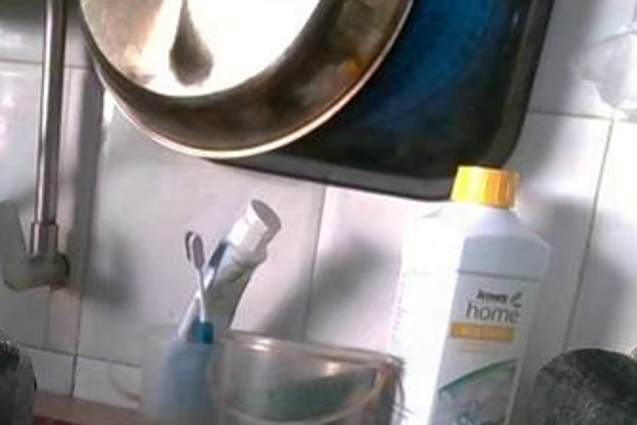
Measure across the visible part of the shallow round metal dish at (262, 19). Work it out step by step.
True size ~ 22.8 cm
Edges: (83, 19), (402, 19)
Size in the image = 402 - 83 = 319 px
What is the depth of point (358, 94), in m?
0.52
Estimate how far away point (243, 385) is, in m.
0.51
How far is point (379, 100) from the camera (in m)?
0.52
